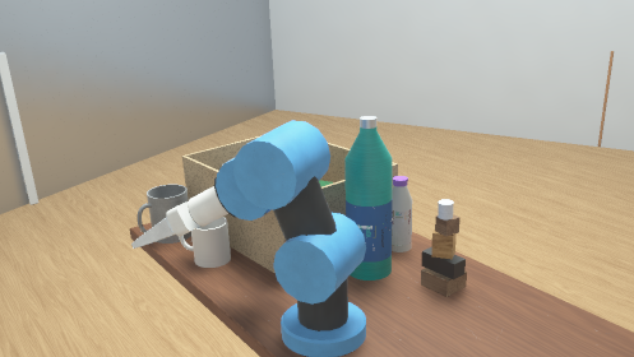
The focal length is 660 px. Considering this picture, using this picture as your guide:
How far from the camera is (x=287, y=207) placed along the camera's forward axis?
1.00 metres

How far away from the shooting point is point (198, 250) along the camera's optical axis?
135.0 cm

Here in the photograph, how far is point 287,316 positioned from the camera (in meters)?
1.10

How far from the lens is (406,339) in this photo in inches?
42.78

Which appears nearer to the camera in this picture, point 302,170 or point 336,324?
point 302,170

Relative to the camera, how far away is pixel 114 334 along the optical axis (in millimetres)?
2309

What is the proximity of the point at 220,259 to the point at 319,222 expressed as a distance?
415mm

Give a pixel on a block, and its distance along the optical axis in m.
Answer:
(443, 245), 1.210 m

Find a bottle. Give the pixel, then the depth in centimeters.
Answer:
[401, 216], 136.7 centimeters

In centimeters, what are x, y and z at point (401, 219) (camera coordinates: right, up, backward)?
(17.2, -8.6, -137.0)

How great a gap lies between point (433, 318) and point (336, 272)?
0.851ft

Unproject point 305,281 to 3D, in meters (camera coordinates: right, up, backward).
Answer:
(-0.018, -0.158, -1.010)

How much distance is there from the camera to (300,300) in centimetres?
102.7

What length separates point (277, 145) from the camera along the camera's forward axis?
0.96 meters

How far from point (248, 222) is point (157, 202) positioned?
232mm

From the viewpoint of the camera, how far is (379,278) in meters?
1.28

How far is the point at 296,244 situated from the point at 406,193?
1.410ft
